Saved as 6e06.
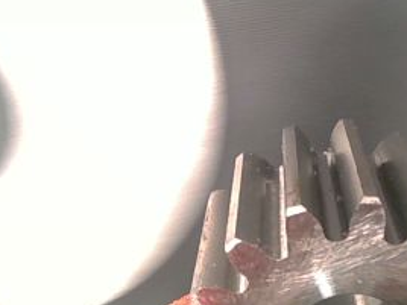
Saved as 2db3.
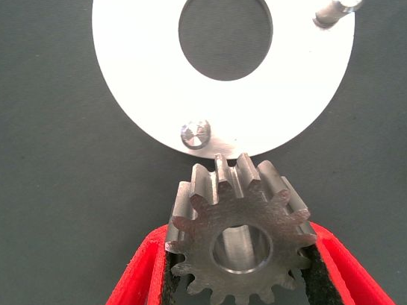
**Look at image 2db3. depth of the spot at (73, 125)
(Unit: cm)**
about 16.5 cm

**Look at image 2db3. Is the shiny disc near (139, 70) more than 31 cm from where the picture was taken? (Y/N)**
N

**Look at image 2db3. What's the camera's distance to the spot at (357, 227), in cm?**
about 18.2 cm

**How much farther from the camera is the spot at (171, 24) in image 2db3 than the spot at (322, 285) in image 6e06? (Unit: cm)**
8.3 cm

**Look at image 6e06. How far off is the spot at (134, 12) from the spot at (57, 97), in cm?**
about 3.0 cm

